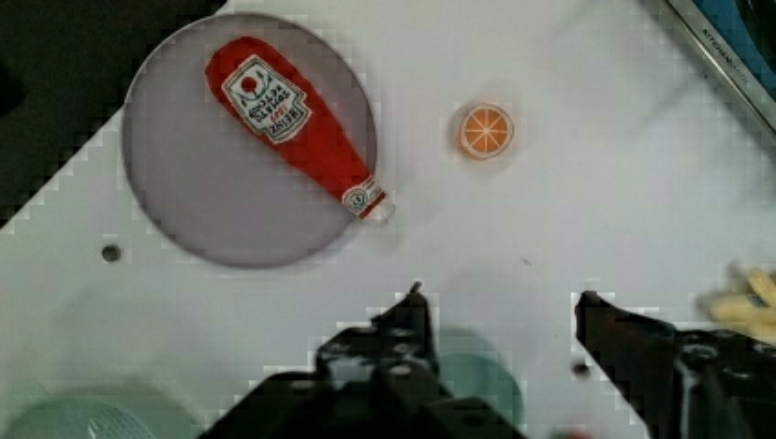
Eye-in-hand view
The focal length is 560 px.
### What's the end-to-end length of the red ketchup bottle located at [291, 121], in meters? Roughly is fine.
close to 0.22 m

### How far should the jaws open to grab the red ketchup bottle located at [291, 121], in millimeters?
62 mm wide.

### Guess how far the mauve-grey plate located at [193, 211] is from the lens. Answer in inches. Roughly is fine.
I'd say 22 in.

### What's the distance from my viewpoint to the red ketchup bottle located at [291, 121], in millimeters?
It's roughly 521 mm from the lens.

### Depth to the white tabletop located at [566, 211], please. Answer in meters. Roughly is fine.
I'd estimate 0.57 m.

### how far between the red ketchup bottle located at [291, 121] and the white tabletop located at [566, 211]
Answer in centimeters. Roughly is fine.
Just about 29 cm.

